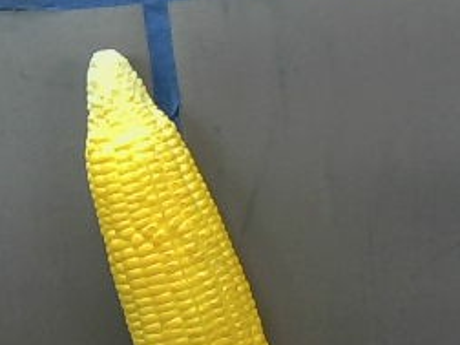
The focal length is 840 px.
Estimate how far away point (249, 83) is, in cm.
35.6
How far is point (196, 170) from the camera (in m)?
0.335
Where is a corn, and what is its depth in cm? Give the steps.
Position in the image: (199, 344)
Endpoints: (118, 291), (234, 252)
Apparent span = sqrt((234 - 118)^2 + (291 - 252)^2) = 122 px
Real span ≈ 4.7 cm
Distance = focal length * real span / apparent span = 840 * 4.7 / 122 = 32.4 cm
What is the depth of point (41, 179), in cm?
35.8
